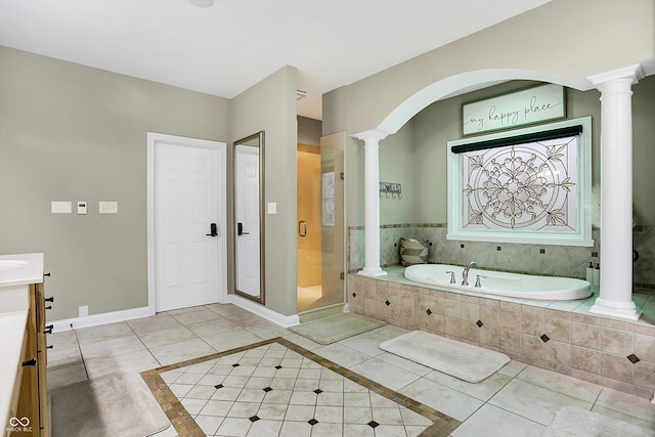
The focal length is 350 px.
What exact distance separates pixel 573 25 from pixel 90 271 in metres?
4.76

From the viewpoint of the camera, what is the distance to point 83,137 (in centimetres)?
361

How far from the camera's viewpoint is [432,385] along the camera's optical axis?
2391 millimetres

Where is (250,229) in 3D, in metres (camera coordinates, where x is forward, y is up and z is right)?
(4.34, -0.14, -0.95)

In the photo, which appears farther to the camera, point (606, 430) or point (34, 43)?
point (34, 43)

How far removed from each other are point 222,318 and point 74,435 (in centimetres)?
207

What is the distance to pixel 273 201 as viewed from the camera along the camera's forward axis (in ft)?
12.6

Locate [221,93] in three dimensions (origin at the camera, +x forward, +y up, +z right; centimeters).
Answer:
(448, 159, -135)

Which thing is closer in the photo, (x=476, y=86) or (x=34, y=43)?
(x=34, y=43)

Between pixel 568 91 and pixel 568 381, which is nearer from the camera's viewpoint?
pixel 568 381

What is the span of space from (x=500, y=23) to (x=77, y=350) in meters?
4.46

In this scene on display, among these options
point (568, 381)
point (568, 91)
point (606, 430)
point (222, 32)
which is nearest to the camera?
point (606, 430)

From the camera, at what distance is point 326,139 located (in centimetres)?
441

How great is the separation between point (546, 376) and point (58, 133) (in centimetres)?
475

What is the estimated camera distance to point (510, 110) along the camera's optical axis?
13.1 ft

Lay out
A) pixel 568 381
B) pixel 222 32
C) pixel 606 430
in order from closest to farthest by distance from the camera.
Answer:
1. pixel 606 430
2. pixel 568 381
3. pixel 222 32

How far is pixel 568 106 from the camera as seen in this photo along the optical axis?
3.58 metres

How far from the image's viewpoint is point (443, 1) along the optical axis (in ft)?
8.45

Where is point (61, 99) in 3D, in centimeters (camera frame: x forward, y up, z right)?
(350, 118, -264)

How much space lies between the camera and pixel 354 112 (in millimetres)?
4105

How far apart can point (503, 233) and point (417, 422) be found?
110 inches

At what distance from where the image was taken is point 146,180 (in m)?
4.01

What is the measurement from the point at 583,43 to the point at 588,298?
1942 mm
